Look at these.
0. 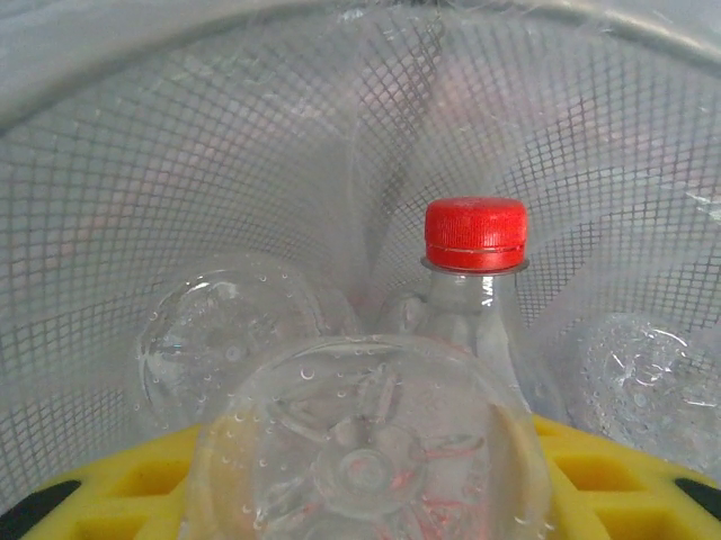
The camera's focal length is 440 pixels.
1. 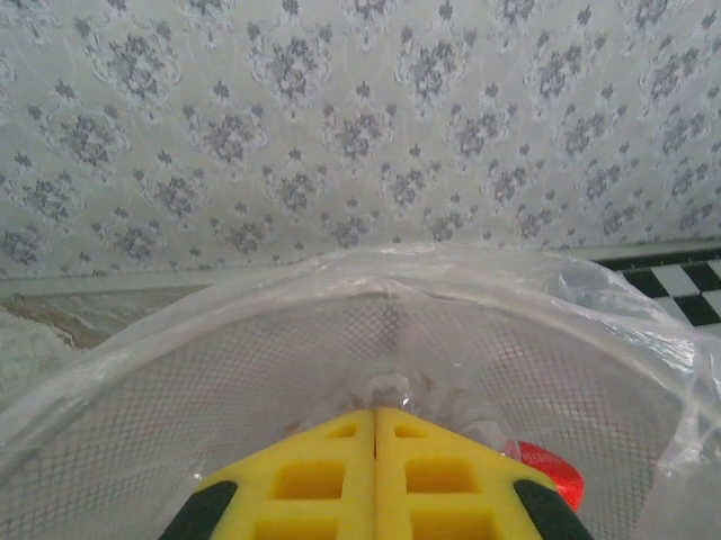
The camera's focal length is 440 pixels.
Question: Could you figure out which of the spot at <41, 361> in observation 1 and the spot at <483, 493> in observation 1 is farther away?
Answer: the spot at <41, 361> in observation 1

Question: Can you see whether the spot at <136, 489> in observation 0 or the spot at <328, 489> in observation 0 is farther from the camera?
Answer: the spot at <136, 489> in observation 0

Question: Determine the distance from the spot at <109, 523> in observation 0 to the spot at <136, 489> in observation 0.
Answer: 0.012 m

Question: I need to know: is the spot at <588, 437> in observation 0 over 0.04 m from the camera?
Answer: yes

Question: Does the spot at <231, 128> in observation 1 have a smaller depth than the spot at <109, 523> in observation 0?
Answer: no

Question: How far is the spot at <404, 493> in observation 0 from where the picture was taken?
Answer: 0.048 m

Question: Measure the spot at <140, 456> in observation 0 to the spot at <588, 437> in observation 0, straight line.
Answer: 0.075 m

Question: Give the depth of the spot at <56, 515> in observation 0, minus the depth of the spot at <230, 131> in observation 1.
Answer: -0.328 m

